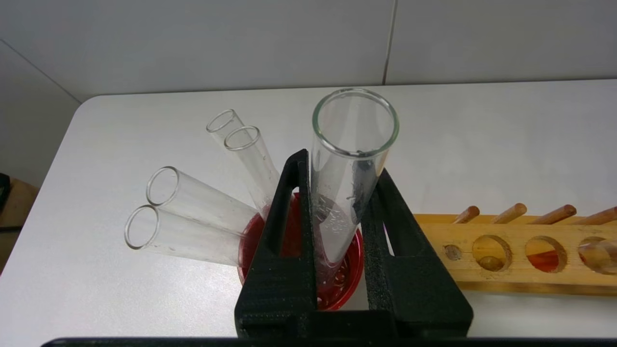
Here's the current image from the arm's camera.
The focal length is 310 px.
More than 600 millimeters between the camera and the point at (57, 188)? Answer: no
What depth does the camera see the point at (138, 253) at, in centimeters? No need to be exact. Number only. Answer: 31
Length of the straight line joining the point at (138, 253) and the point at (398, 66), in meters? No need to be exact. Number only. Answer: 0.33
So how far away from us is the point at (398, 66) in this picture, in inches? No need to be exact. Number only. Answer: 13
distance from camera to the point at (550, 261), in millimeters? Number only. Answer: 195
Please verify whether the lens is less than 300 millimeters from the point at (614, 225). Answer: yes
